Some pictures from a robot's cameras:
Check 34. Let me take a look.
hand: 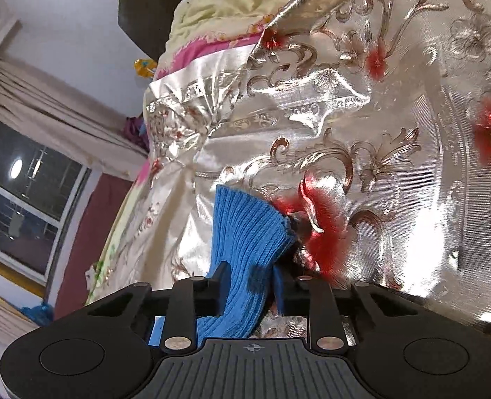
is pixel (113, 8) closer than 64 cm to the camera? No.
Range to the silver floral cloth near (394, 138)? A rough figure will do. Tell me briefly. Around 11 cm.
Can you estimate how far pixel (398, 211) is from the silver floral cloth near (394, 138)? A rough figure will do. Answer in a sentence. They're about 4 cm apart.
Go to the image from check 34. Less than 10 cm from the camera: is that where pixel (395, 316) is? Yes.
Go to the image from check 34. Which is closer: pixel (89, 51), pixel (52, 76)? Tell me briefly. Pixel (89, 51), I think.
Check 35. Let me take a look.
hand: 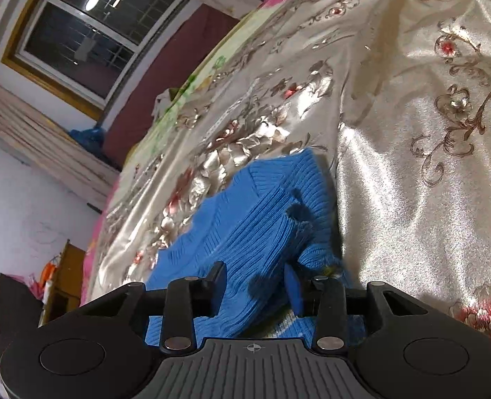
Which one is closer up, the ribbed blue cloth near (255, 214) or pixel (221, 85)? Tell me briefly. Looks like the ribbed blue cloth near (255, 214).
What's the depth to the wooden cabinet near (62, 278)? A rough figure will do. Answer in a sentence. It's 124 cm away.
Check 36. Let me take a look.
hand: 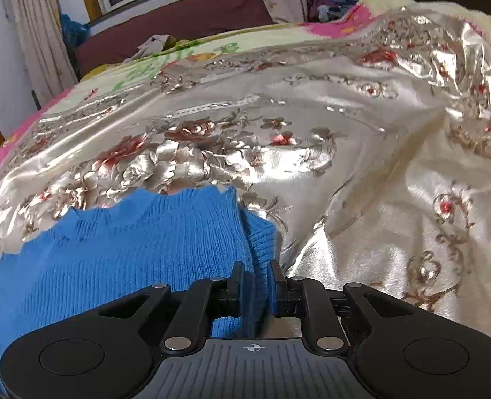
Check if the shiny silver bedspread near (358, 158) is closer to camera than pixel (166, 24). Yes.
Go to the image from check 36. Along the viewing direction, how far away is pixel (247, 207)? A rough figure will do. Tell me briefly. 26 cm from the camera.
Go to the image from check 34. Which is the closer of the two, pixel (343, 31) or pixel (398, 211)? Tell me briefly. Pixel (398, 211), by the look of it.
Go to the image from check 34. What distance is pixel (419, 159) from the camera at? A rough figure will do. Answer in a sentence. I'd say 9 cm.
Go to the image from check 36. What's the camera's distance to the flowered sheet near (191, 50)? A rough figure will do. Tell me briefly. Approximately 87 cm.
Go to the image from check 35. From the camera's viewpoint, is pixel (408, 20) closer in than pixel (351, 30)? Yes.
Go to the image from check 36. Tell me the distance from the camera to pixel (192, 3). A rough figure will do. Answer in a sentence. That's 148 cm.
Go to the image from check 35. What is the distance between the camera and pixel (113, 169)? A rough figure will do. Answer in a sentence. The camera is 220 cm from pixel (113, 169).
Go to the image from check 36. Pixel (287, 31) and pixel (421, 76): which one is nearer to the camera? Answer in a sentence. Pixel (421, 76) is in front.
